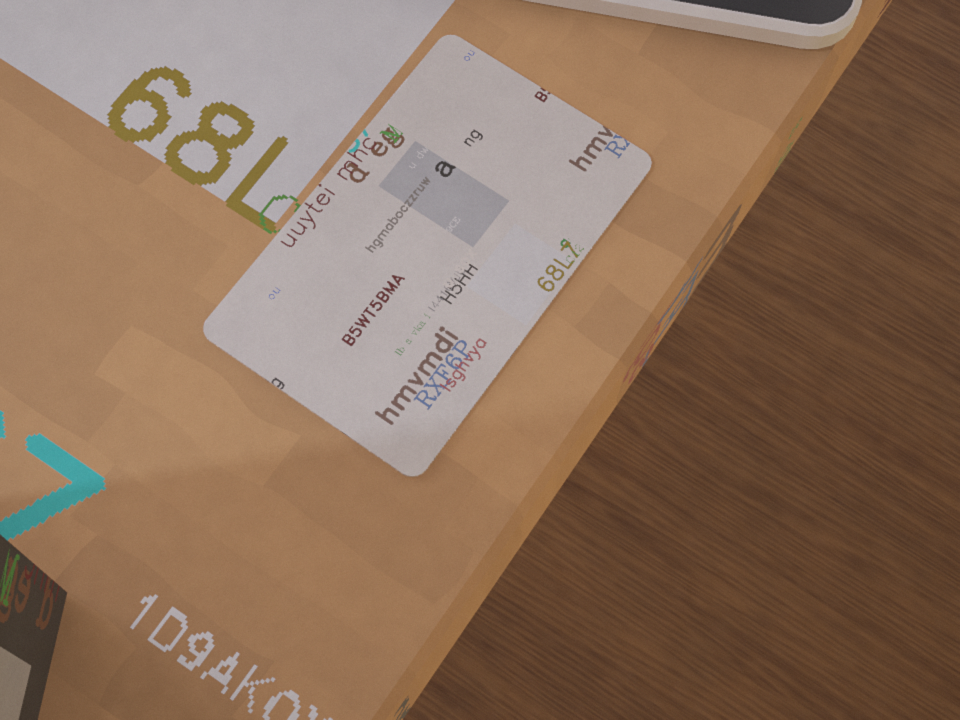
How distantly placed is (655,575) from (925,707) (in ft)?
0.61

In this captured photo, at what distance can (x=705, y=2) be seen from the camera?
32.3cm

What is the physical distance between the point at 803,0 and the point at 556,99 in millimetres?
57

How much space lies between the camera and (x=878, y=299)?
1052 mm

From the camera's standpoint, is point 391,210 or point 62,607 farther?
point 391,210

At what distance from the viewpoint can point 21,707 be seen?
0.27 meters

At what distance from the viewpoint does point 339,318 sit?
0.998 ft

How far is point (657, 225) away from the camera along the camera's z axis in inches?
12.34

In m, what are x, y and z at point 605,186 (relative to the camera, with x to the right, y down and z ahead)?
(0.026, -0.036, 0.315)

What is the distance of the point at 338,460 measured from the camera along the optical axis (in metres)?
0.29

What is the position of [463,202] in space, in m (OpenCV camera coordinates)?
(-0.003, -0.033, 0.314)

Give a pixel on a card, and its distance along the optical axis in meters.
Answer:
(428, 253), 0.309 meters

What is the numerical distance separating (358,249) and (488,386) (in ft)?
0.13

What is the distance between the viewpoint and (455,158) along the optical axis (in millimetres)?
317

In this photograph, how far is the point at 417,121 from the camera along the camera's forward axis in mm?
320

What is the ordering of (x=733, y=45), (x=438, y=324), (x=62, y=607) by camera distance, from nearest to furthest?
(x=62, y=607) → (x=438, y=324) → (x=733, y=45)

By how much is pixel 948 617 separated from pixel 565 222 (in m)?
0.75

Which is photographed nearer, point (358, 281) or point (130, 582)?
point (130, 582)
